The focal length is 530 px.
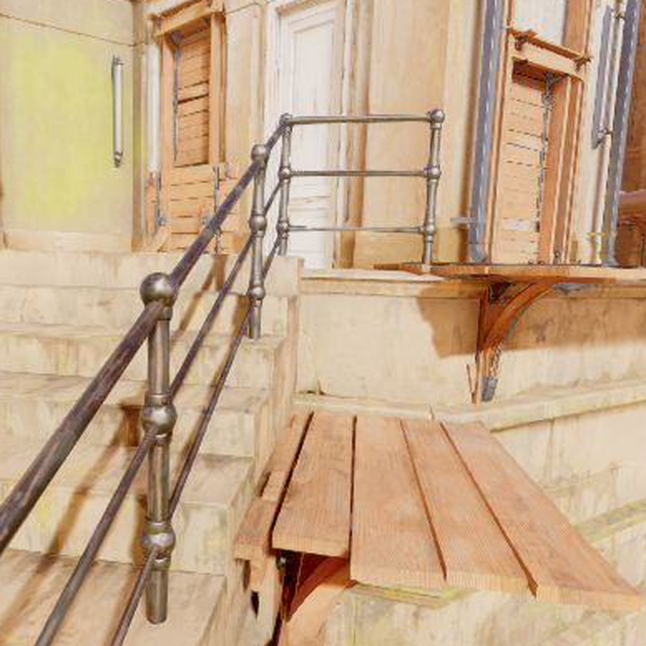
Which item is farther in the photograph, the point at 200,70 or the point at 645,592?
the point at 200,70

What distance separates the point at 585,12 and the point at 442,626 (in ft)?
24.9

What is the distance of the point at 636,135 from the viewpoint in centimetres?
2241

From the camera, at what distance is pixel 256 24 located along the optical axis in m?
7.70

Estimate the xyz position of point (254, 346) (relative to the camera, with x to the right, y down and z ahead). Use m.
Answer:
(-0.35, 0.12, 2.62)

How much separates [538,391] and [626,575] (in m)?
2.53

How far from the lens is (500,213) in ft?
22.8

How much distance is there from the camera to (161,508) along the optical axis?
144 centimetres

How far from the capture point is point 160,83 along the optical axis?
898 centimetres

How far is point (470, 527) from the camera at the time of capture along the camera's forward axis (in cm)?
209

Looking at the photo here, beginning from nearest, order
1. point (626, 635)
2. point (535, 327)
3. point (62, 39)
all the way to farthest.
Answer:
point (535, 327) → point (626, 635) → point (62, 39)

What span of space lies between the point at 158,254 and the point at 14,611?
250 cm

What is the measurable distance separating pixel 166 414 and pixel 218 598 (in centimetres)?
67

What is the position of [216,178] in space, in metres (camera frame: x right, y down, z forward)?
(-1.68, -2.22, 8.14)

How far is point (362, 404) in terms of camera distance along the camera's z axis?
146 inches

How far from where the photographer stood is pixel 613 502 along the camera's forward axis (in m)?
5.29

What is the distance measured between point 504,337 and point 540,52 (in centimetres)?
488

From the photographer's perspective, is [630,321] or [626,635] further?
[626,635]

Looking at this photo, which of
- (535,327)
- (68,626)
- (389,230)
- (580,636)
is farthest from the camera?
(580,636)

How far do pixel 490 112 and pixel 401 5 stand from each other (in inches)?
65.3

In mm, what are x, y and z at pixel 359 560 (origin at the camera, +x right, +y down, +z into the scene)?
(112, 797, 1781)

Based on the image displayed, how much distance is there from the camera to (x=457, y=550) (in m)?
1.90

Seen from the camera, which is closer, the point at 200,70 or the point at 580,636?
the point at 580,636
